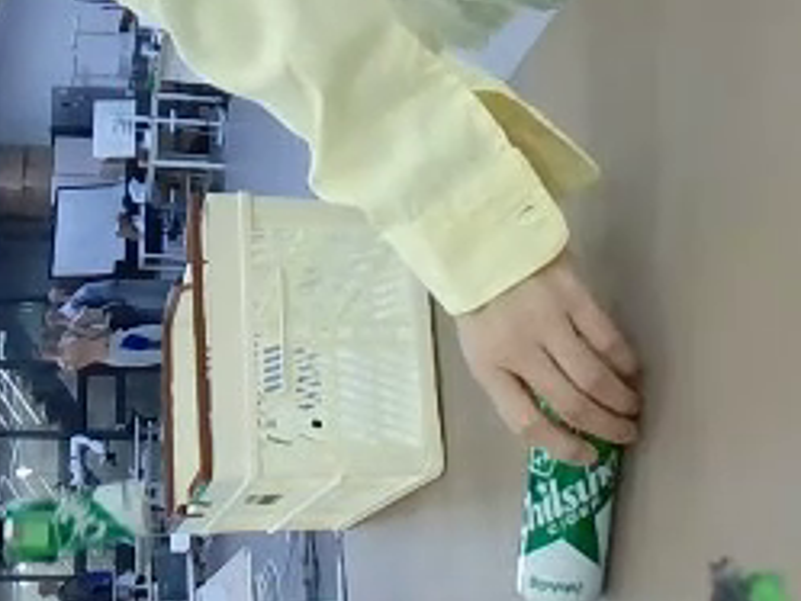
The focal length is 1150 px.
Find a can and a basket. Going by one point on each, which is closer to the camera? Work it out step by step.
Can: pixel (564, 528), depth: about 65.5 cm
Basket: pixel (300, 326), depth: about 96.4 cm
Depths: 65.5 < 96.4
Closer: can
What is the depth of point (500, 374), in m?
0.644
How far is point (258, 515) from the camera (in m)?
1.049
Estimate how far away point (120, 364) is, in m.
5.132
